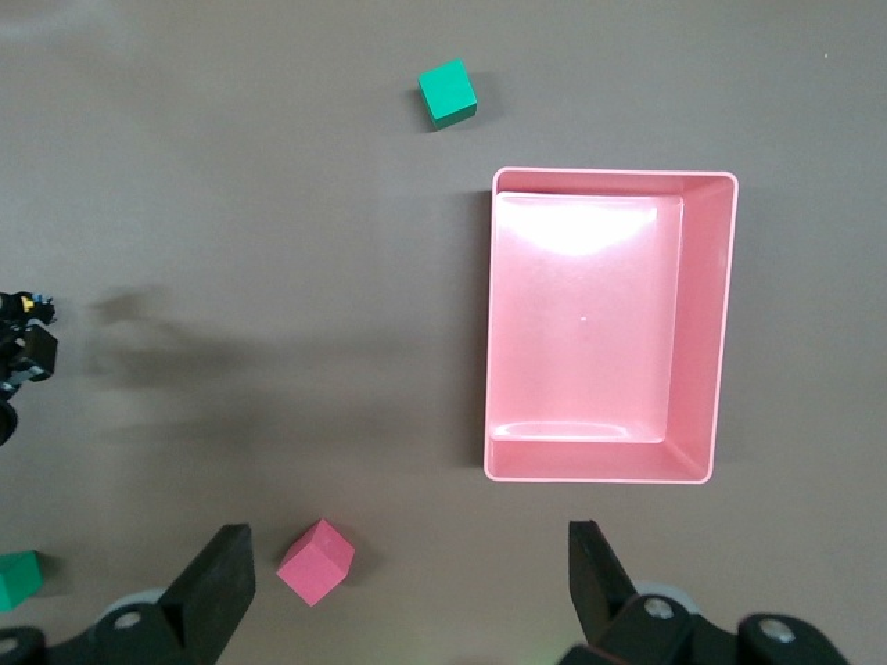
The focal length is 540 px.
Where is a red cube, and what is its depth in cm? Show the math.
Position in the image: (316, 561)
Opposite edges: (295, 541), (339, 584)
Span in the image = sqrt((339 - 295)^2 + (584 - 541)^2) = 62 px
True span: about 7.4 cm
Distance from the camera = focal length * true span / span in the image = 540 * 7.4 / 62 = 64.5 cm
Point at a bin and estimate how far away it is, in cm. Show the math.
Position in the image: (721, 319)
Opposite edges: (488, 323), (724, 330)
Span in the image = sqrt((724 - 488)^2 + (330 - 323)^2) = 236 px
True span: about 25.5 cm
Distance from the camera = focal length * true span / span in the image = 540 * 25.5 / 236 = 58.3 cm
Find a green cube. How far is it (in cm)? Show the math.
Position in the image: (446, 94)
Opposite edges: (425, 103), (471, 85)
Span in the image = sqrt((471 - 425)^2 + (103 - 85)^2) = 49 px
True span: about 5.3 cm
Distance from the camera = focal length * true span / span in the image = 540 * 5.3 / 49 = 58.4 cm
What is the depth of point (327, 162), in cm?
62.1
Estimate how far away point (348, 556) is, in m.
0.664
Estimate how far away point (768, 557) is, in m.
0.685
